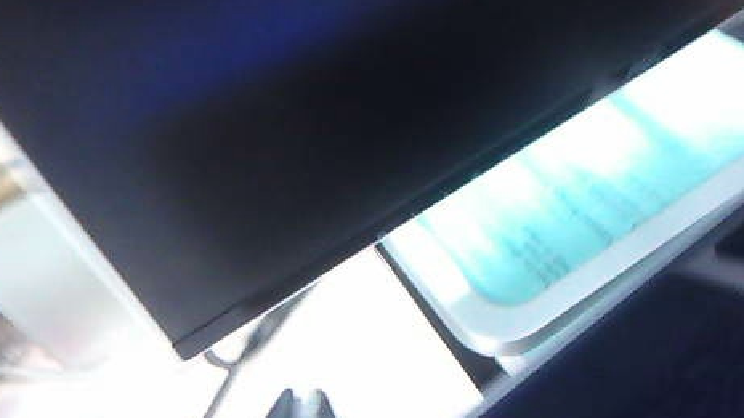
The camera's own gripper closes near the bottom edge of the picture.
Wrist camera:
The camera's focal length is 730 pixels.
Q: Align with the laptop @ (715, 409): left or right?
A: right
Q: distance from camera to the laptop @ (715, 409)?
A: around 15.9 inches
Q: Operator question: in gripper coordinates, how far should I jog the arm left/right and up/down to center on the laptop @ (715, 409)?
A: 7.7 inches right / 10.0 inches down
